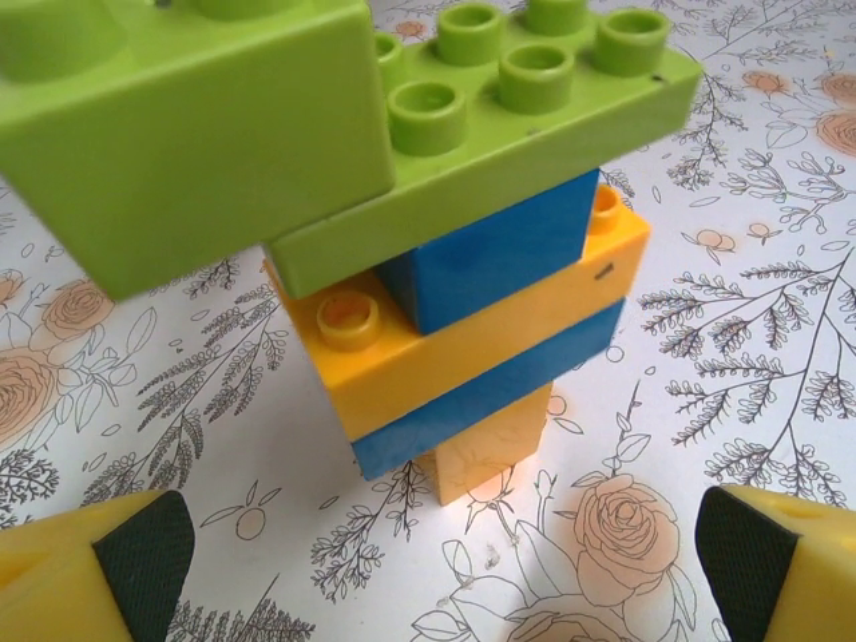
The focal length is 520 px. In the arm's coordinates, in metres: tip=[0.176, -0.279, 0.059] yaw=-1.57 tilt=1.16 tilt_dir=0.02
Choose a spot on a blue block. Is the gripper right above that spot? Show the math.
Blue block: at (468, 281)
Going straight down, the gripper lands at: (454, 580)
Offset right in the picture ≈ 0.007 m
Offset up in the picture ≈ 0.017 m
Picture right, in the arm's axes = (cos(yaw), sin(yaw)) = (cos(-1.57), sin(-1.57)) = (0.001, -1.000)
Picture up, in the arm's axes = (-sin(yaw), cos(yaw)) = (1.000, 0.001)
Move = offset right * picture right + offset up * picture up = 0.007 * (0.001, -1.000) + 0.017 * (1.000, 0.001) = (0.017, -0.007) m
New position = tip + move = (0.176, -0.279) + (0.017, -0.007) = (0.193, -0.286) m
Distance to move = sqrt(0.017^2 + (-0.007)^2) = 0.018 m
Lined up (within 0.02 m)? 0.018 < 0.02, so yes
